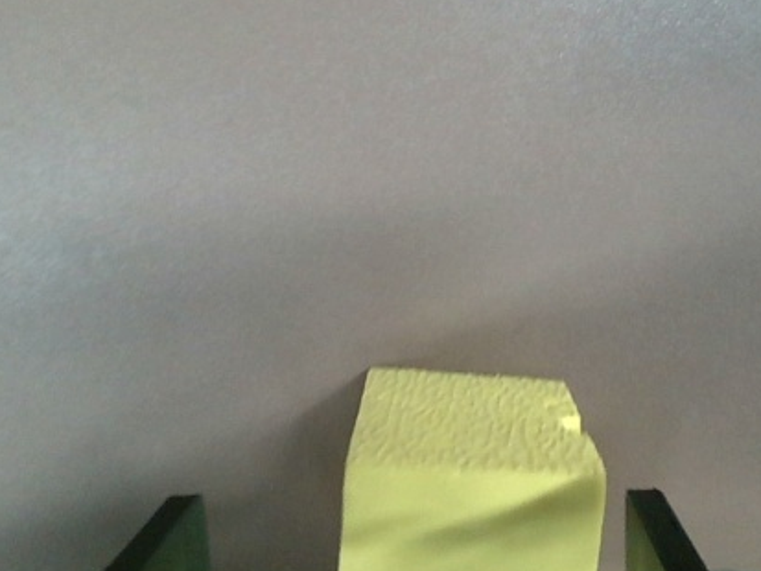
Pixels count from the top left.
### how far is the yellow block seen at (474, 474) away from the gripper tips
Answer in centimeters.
1.7 cm

